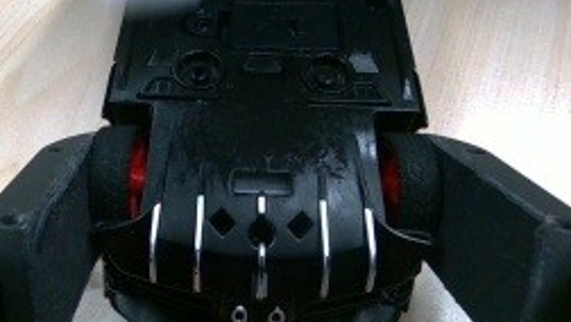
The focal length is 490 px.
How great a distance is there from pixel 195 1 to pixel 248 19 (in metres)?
0.01

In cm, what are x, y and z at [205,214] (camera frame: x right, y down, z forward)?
(-1.3, 0.9, 7.8)

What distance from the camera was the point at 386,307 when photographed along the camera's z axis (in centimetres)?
9.9

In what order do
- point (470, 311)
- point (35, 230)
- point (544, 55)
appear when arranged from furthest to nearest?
point (544, 55) → point (470, 311) → point (35, 230)

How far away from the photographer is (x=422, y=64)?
0.15 metres

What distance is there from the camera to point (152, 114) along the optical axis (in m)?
0.09

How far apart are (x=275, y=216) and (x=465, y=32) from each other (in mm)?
102

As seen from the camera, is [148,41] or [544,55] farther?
[544,55]

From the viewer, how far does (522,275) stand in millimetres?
73

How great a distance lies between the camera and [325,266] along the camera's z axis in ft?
0.26

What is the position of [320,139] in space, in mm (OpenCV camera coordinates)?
(6, -4, 87)

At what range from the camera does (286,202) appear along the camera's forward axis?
3.16 inches

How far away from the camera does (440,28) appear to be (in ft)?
0.50

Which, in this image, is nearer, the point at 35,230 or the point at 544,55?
the point at 35,230

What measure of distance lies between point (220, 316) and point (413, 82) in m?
0.06

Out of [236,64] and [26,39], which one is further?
[26,39]

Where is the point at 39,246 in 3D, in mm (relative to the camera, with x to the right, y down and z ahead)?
(-33, 12, 63)

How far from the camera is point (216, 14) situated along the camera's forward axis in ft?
0.33

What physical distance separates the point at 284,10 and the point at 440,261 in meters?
0.06

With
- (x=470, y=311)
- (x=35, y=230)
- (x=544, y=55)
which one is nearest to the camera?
(x=35, y=230)

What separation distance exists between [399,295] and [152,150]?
2.14 inches

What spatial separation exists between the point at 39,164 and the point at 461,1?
0.13m

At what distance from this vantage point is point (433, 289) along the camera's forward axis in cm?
11.6
